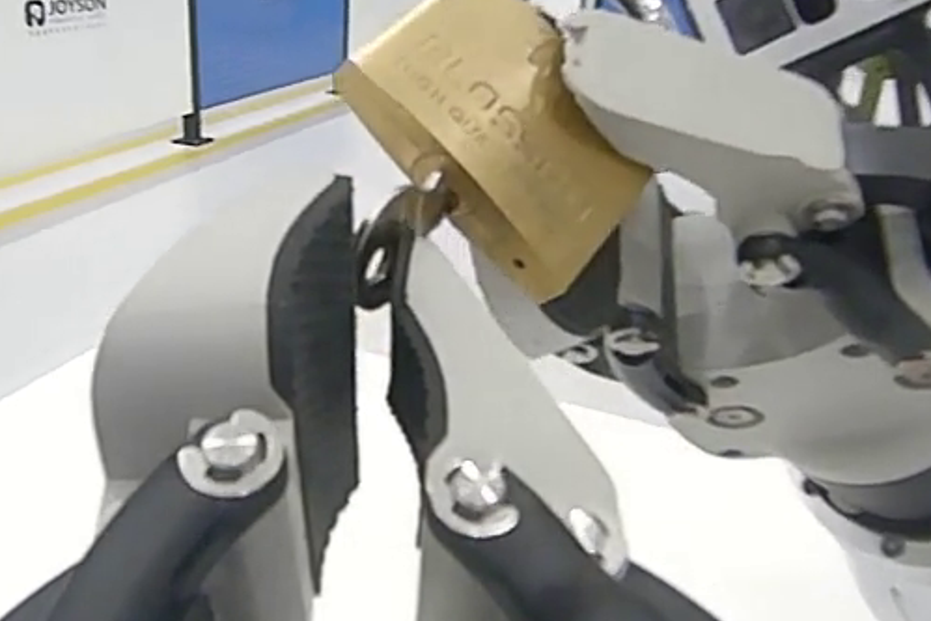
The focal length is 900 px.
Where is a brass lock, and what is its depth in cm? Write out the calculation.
Pixel: (456, 90)
Edges: (405, 17), (605, 239)
Size in the image = √((605 − 405)² + (239 − 17)²) = 299 px
True size ≈ 4.4 cm
Depth = focal length × true size / size in the image = 900 × 4.4 / 299 = 13.2 cm
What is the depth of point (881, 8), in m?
0.217
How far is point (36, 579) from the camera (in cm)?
47.6
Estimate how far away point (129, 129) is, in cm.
347.4
